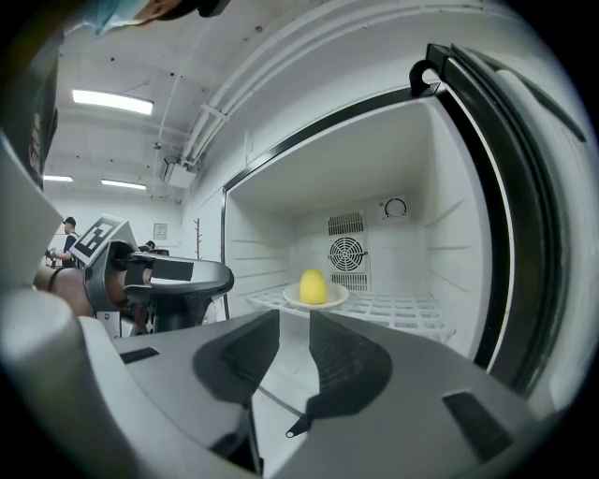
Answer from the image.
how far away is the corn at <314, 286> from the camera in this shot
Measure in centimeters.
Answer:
21.0
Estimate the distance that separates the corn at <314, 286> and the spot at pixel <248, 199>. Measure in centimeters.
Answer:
24.0
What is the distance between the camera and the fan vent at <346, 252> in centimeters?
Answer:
32.4
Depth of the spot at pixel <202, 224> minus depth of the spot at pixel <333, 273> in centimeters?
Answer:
190.3
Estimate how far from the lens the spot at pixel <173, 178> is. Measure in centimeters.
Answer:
245.4
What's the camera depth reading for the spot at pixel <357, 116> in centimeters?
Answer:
11.7
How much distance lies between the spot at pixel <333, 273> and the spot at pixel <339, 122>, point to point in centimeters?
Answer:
31.4
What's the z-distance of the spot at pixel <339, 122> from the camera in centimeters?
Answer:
13.1
